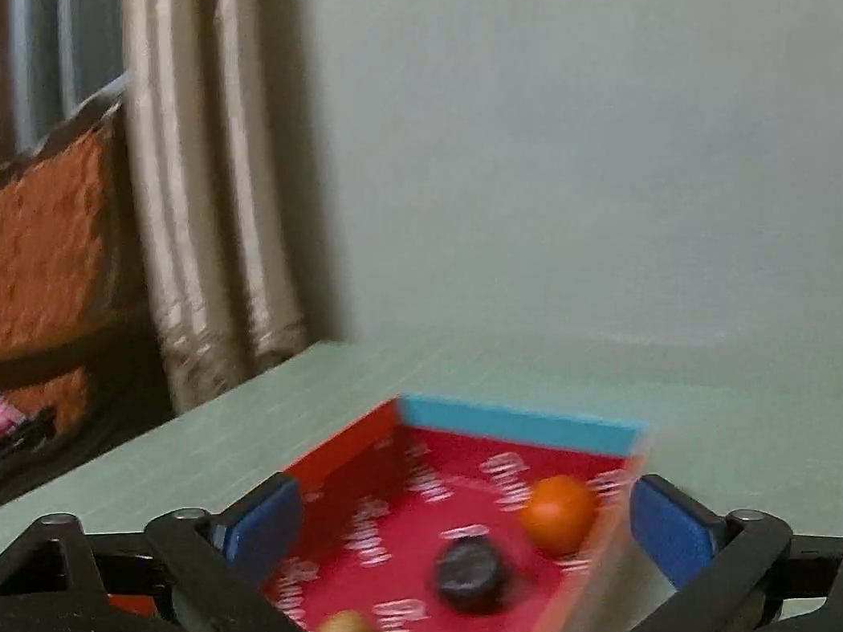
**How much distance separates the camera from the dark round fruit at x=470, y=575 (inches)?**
about 10.3 in

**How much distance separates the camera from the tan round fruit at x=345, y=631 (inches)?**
about 9.1 in

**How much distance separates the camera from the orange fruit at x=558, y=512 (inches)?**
about 11.4 in

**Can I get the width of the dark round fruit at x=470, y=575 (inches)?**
about 1.4 in

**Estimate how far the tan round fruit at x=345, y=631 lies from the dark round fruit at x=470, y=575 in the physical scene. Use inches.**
about 2.5 in

